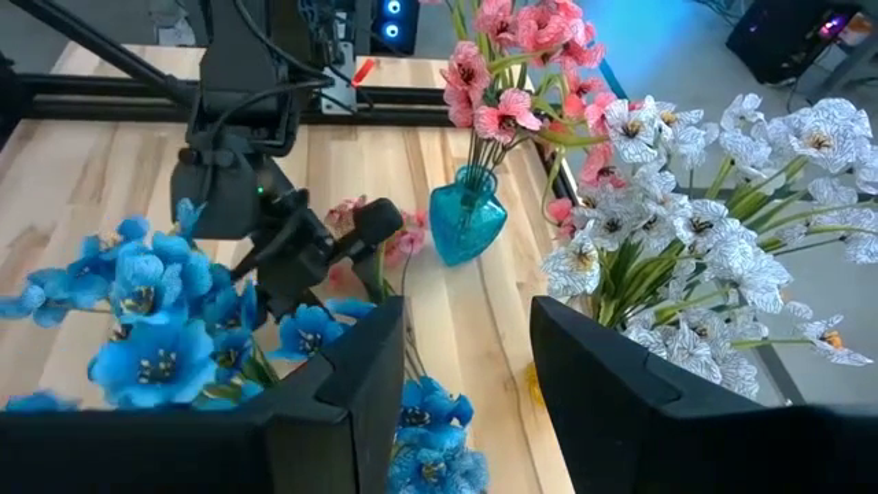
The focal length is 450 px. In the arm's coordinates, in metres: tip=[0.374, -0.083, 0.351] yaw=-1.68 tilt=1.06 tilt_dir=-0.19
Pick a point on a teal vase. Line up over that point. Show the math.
Teal vase: at (468, 212)
Going straight down, the gripper lands at: (436, 422)
Offset right in the image: about 0.057 m
Offset up in the image: about 0.279 m
Image right, in the arm's axes = (cos(yaw), sin(yaw)) = (cos(-1.68), sin(-1.68)) = (-0.109, -0.994)
Image up, in the arm's axes = (-sin(yaw), cos(yaw)) = (0.994, -0.109)
Move = offset right * image right + offset up * image up = 0.057 * (-0.109, -0.994) + 0.279 * (0.994, -0.109) = (0.271, -0.087) m
New position = tip + move = (0.374, -0.083) + (0.271, -0.087) = (0.645, -0.170) m
Distance to move = sqrt(0.271^2 + (-0.087)^2) = 0.285 m
Lined up to begin with (within 0.02 m)? 0.285 >= 0.02, so no
